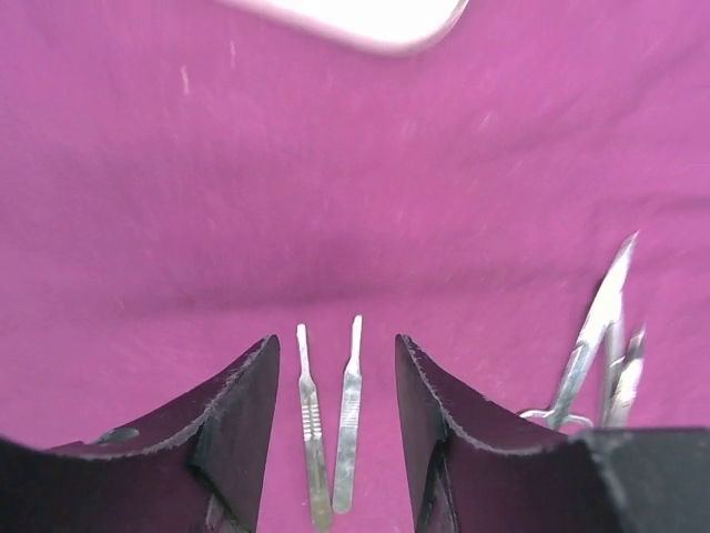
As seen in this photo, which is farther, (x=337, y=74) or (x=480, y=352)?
(x=480, y=352)

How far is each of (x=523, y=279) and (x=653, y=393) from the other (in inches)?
4.58

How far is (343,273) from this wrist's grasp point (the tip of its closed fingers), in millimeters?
66

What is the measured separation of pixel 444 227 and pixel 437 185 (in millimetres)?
20

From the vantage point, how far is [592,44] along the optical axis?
0.190 m

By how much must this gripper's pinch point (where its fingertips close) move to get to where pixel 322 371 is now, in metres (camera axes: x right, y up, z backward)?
(-0.013, -0.028, -0.077)

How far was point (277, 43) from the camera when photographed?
17.8cm

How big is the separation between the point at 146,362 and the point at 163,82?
0.131 m

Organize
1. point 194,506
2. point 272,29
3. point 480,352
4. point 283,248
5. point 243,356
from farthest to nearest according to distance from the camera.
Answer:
point 480,352, point 283,248, point 272,29, point 243,356, point 194,506

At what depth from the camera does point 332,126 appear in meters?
0.190

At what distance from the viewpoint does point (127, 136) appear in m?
0.182

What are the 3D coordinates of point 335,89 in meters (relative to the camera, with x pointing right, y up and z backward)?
(-0.011, 0.078, -0.185)

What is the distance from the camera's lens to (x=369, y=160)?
0.641ft

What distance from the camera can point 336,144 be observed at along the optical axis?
192mm

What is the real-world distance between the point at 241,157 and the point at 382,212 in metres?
0.068

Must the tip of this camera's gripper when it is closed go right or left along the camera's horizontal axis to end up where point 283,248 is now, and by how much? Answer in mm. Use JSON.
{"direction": "left", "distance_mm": 29}

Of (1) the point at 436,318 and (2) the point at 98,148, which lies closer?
(2) the point at 98,148

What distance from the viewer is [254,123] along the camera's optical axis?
186 millimetres

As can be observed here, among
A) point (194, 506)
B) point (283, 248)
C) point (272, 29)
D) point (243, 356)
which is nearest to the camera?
point (194, 506)

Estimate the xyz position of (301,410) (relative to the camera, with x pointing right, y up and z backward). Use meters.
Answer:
(-0.033, -0.075, -0.230)

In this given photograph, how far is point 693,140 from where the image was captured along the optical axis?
20.8 centimetres

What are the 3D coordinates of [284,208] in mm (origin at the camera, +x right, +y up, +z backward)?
(-35, 28, -198)

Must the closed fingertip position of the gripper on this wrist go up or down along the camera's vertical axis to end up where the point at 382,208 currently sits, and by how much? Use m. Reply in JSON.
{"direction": "up", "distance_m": 0.053}

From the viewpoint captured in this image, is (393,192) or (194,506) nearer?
(194,506)

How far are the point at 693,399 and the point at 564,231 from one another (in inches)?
5.63

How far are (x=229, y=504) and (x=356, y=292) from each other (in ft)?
0.448

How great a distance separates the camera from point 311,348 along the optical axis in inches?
8.67
